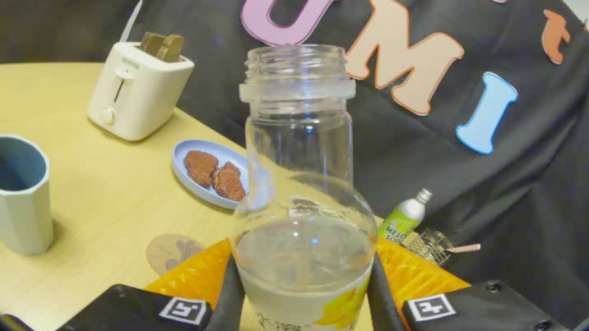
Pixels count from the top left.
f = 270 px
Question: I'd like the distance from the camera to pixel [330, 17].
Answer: 70.0 centimeters

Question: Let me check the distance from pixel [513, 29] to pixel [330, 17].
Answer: 68.3 centimeters

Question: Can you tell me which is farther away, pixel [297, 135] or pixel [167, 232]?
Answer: Pixel [167, 232]

